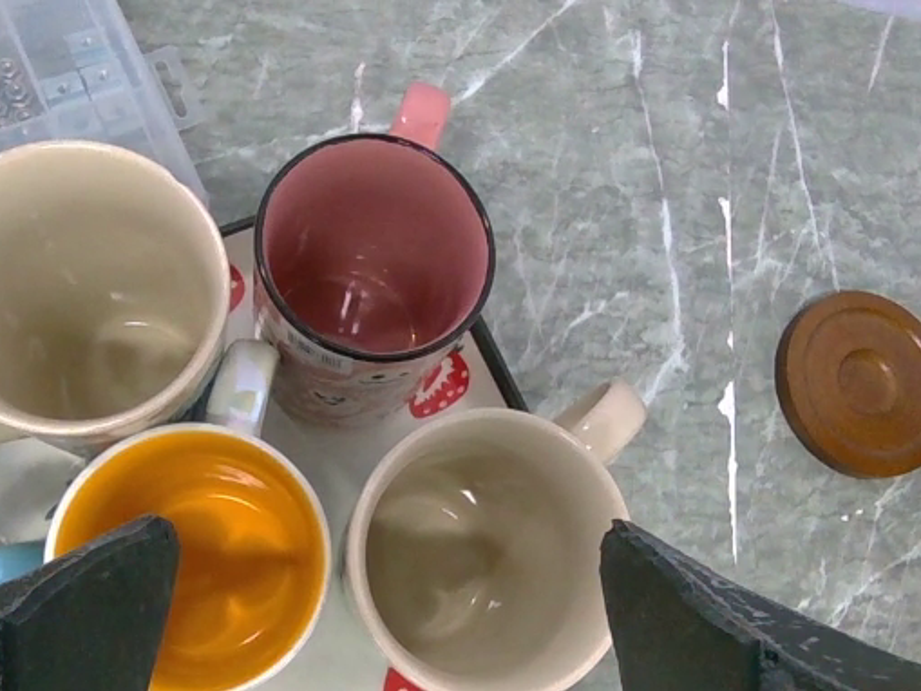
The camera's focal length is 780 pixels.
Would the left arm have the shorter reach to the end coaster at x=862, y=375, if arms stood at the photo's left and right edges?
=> No
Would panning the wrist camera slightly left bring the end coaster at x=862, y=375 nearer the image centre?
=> No
